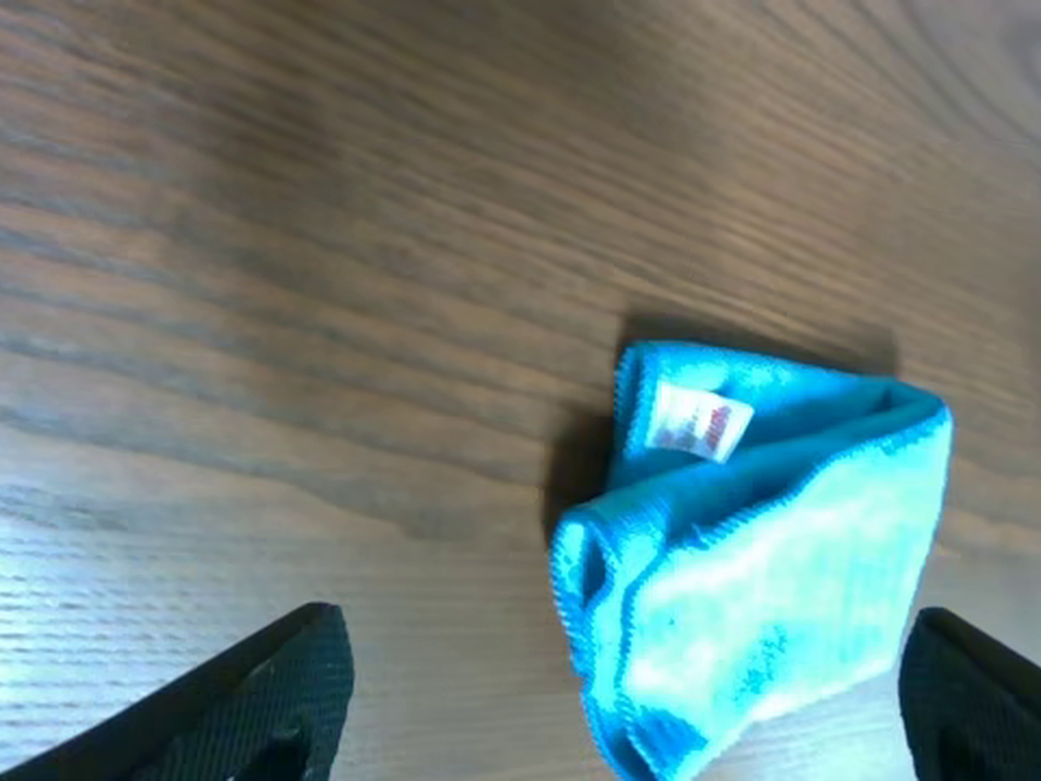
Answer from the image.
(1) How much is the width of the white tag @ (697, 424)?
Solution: 0.020 meters
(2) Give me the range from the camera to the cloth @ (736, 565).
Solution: 0.215 meters
